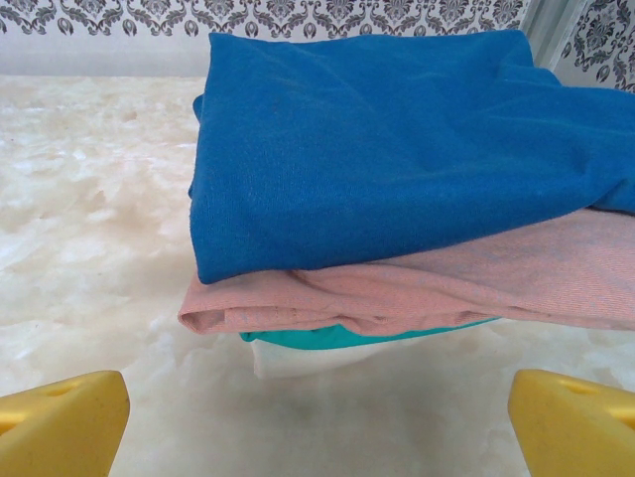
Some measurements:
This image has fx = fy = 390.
Prompt: What's the z-distance of the surface at x=29, y=395 from the camera (cm)? No need to be exact. Digits only.
Response: 8

Prompt: From the viewpoint of this shot, is the surface at x=599, y=459 under 10 centimeters away? Write 1 for yes and 0 for no.
Response: 1

Prompt: Would you say the surface at x=157, y=403 sits under 8 centimeters away from the camera? Write 1 for yes and 0 for no.
Response: 0

Prompt: Which one is more in the foreground, the surface at x=305, y=322 or the surface at x=275, y=99?
Response: surface at x=305, y=322

